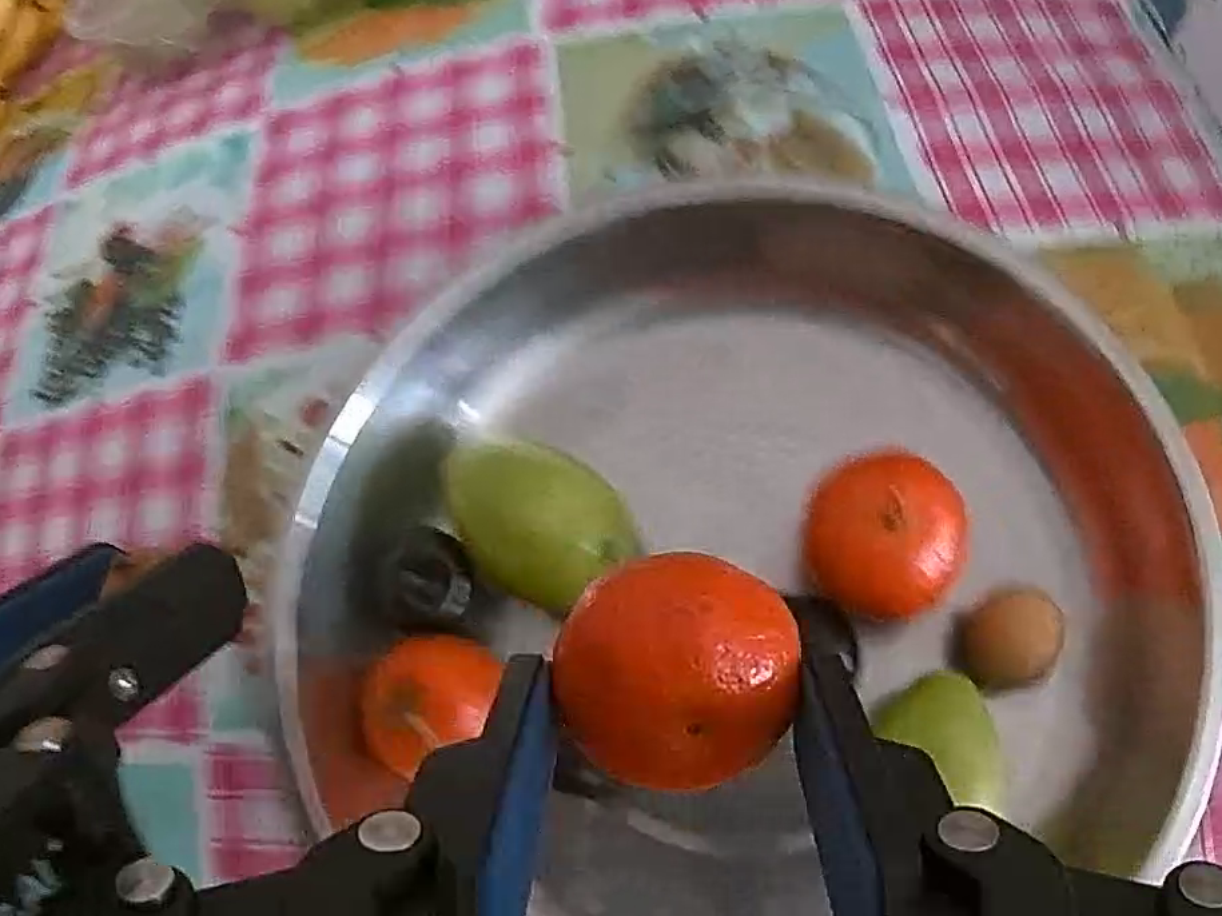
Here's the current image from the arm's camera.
If something is placed just left of the small brown round fruit at <1015, 633> in the picture, is it on the side of the small brown round fruit at <1015, 633> that faces the tangerine at <673, 662>?
yes
Setting something down next to the tangerine at <673, 662> but not between the small brown round fruit at <1015, 633> and the tangerine at <673, 662>, which side of the tangerine at <673, 662> should it go, right or left?
left
